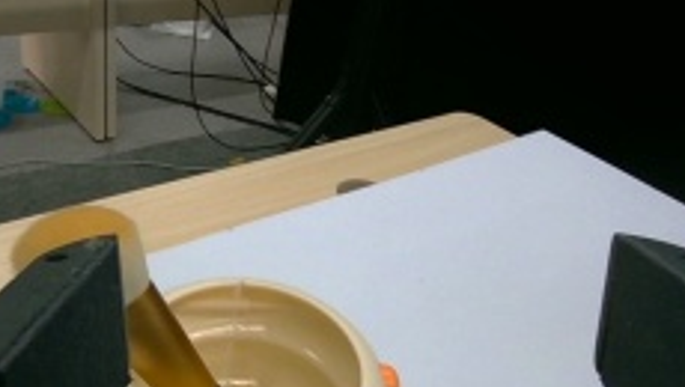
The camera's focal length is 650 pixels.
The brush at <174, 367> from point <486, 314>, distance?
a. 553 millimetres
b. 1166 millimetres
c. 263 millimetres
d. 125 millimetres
c

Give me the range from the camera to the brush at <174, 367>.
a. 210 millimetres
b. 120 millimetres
a

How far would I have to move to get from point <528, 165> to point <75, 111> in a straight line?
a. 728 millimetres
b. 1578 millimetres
b

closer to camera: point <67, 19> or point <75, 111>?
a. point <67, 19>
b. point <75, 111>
a

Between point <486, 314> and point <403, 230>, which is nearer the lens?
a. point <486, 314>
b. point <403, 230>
a

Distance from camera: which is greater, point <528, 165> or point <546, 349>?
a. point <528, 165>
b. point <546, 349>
a

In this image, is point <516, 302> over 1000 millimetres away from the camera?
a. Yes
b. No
b

